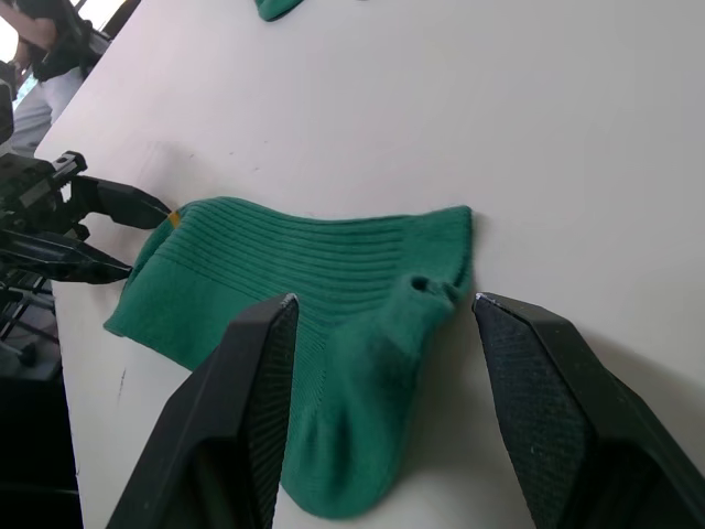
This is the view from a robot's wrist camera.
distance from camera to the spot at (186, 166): 28 cm
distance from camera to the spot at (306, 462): 13 cm
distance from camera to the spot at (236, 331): 8 cm
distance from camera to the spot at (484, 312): 11 cm
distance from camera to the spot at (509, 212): 13 cm
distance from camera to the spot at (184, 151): 29 cm
